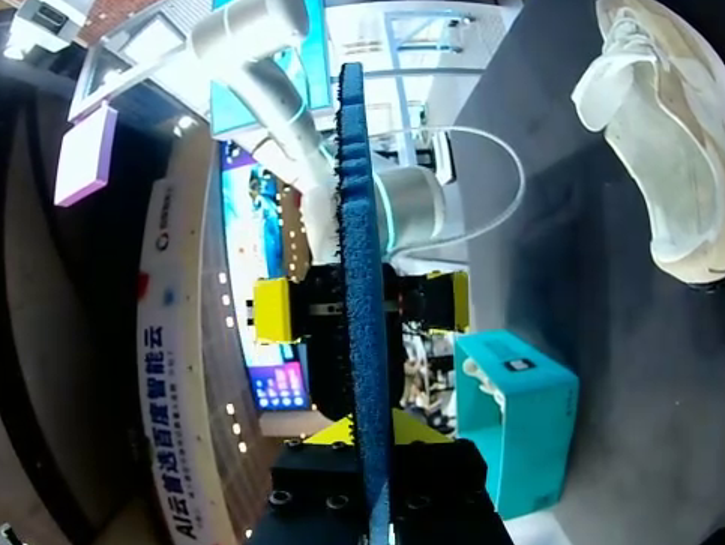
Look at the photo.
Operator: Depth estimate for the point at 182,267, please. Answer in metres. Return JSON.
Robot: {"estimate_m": 5.41}
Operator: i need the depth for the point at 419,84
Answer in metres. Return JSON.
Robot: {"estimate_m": 3.61}
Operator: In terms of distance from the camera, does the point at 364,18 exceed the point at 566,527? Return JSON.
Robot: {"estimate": true}
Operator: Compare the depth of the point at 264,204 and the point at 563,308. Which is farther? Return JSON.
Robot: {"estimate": "point at 264,204"}
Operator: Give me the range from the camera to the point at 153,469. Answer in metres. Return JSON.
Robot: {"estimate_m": 4.56}
